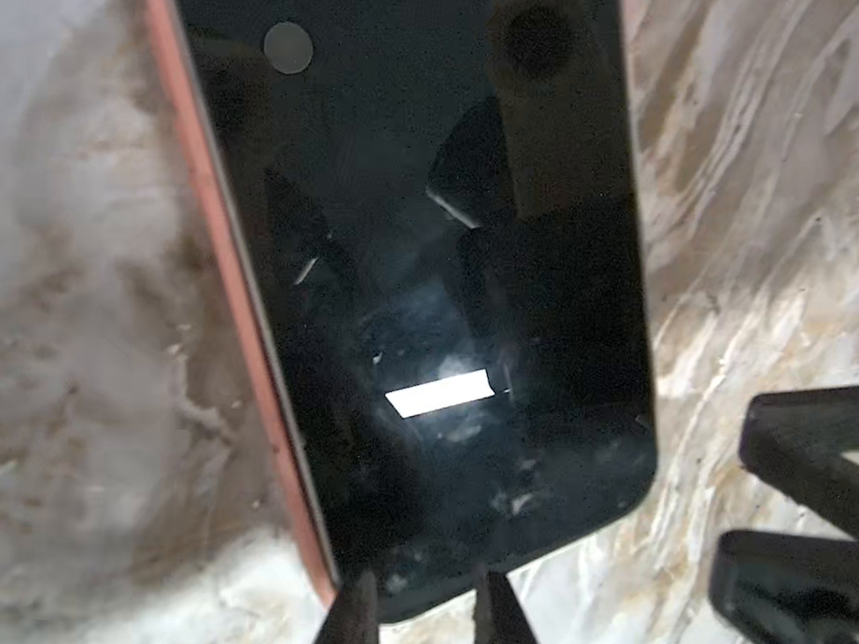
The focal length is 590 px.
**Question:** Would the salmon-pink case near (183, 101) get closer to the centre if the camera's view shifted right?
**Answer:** No

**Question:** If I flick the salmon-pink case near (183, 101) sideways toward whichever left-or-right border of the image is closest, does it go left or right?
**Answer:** Left

